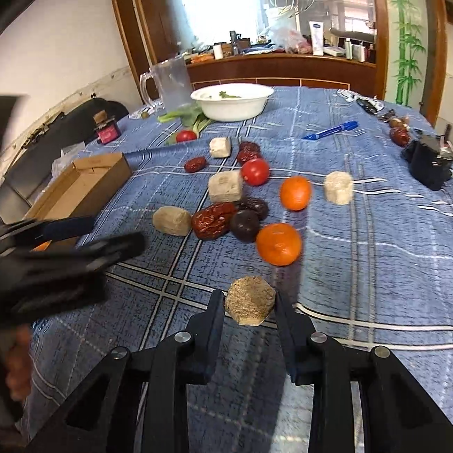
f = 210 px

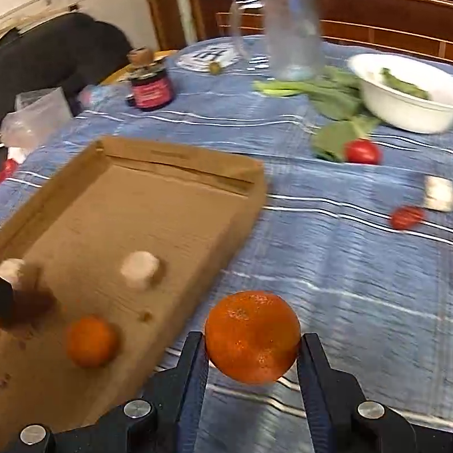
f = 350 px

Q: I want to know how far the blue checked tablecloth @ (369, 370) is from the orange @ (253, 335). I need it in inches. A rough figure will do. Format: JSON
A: {"answer_in": 5}
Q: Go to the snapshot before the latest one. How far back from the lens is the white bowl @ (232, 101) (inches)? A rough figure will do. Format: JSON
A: {"answer_in": 12}
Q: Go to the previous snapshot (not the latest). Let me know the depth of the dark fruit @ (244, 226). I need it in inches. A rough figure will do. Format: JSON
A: {"answer_in": 7}
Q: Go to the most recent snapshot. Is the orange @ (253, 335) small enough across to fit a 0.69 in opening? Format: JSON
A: {"answer": false}
